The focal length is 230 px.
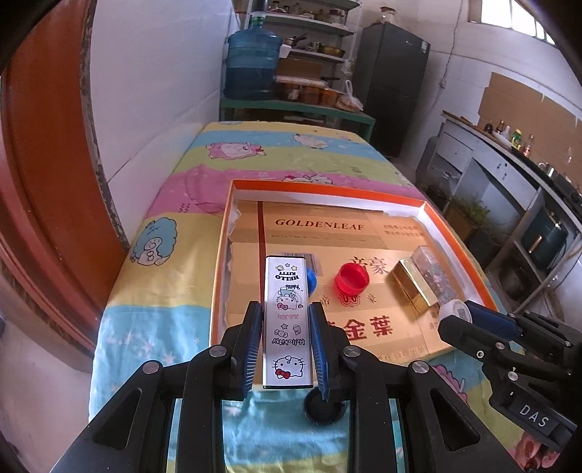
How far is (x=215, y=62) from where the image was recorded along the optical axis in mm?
600

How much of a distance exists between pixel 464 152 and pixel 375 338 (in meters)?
1.454

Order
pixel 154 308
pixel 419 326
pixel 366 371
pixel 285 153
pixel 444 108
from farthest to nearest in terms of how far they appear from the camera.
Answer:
pixel 444 108 → pixel 285 153 → pixel 419 326 → pixel 154 308 → pixel 366 371

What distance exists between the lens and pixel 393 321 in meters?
0.182

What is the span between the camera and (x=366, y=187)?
1.245 feet

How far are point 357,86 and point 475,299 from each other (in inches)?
88.53

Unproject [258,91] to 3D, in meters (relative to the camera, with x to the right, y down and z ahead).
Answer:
(-0.150, -0.704, 0.920)

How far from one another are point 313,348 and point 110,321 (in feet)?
0.569

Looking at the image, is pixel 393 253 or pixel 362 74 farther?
pixel 362 74

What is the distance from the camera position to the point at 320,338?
8.6 centimetres

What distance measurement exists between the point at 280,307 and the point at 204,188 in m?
0.241

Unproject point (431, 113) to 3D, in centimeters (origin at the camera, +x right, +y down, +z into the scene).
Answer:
(141.7, -126.2, 170.0)

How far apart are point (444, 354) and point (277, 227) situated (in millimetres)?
224

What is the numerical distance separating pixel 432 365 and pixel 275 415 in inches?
5.54

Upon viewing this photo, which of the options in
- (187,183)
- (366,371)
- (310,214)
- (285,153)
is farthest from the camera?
(285,153)

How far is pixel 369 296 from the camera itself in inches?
7.84

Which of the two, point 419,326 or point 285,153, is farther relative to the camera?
point 285,153

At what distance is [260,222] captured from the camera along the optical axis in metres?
0.253

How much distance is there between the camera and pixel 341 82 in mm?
1726

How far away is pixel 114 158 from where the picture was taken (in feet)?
0.541

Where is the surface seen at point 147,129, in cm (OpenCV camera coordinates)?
(-18.8, -14.6, 23.0)

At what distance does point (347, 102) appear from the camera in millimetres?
1015

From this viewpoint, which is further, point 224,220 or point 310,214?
point 310,214
